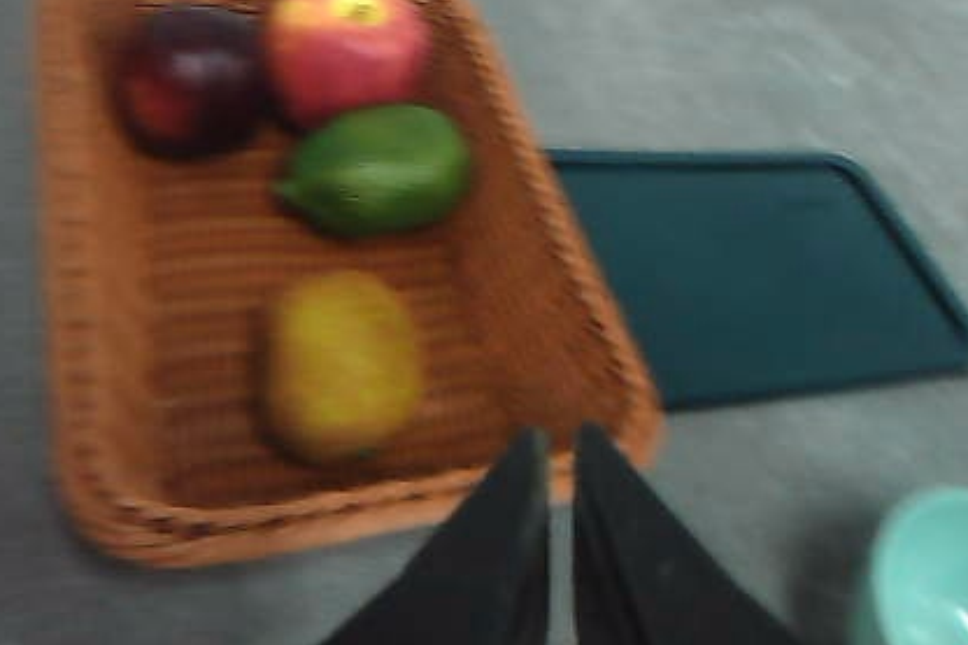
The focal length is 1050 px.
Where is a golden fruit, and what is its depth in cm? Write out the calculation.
Location: (338, 366)
Edges: (343, 271), (343, 457)
Span in pixels = 457 - 271 = 186 px
True span ≈ 6.7 cm
Distance from the camera = focal length · true span / span in pixels = 1050 · 6.7 / 186 = 37.8 cm
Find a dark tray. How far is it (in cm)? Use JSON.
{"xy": [759, 273], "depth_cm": 55.3}
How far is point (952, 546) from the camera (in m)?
0.420
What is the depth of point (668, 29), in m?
0.706
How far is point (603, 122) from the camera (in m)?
0.607
